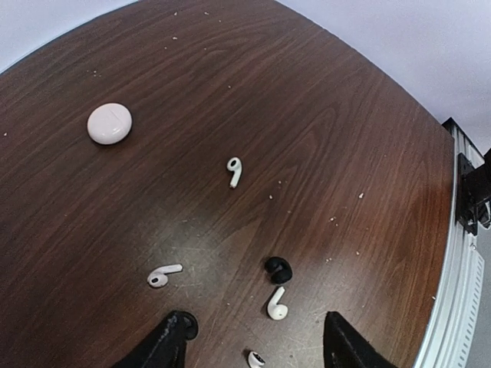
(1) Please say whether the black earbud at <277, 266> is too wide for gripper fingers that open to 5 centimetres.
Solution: No
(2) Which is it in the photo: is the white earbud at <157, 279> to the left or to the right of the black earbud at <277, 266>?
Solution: left
